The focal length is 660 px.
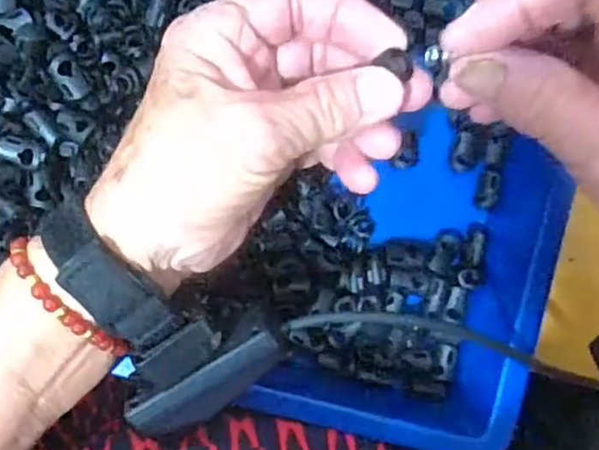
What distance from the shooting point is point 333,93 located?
24.9cm

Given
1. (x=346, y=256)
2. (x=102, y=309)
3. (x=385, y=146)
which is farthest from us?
(x=346, y=256)

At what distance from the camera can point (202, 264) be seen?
0.269m

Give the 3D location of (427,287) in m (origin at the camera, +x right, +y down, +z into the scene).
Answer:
(0.064, 0.033, 0.354)

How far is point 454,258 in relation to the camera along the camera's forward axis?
0.359 meters

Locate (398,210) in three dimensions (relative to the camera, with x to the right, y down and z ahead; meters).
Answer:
(0.050, -0.007, 0.361)

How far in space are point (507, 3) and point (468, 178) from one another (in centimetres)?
15.3

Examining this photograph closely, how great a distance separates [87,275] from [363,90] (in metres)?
0.122

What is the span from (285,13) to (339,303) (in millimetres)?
148

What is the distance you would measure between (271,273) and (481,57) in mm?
147

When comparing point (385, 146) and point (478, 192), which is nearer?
point (385, 146)

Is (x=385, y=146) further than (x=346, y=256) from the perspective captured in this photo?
No

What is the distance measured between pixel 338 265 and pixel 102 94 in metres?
0.144

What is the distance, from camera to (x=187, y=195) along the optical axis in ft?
0.776

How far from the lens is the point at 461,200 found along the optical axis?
0.363 metres

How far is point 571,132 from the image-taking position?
221 mm

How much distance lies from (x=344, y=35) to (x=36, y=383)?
0.594 feet

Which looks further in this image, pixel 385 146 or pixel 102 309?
pixel 385 146

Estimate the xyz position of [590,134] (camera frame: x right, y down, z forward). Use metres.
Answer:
(0.086, -0.027, 0.217)

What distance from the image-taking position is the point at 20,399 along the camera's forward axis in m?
0.246

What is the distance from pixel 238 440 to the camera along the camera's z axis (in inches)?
11.20

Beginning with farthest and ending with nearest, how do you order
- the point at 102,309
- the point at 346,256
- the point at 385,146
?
the point at 346,256
the point at 385,146
the point at 102,309

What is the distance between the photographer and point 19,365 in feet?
0.788
